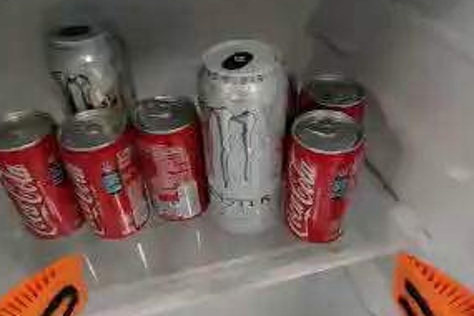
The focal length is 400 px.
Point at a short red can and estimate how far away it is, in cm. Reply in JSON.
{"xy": [19, 143], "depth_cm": 29.6}
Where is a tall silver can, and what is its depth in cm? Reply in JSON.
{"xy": [241, 74], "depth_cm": 26.3}
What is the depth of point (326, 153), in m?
0.285
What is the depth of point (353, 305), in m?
0.474
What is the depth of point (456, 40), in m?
0.273
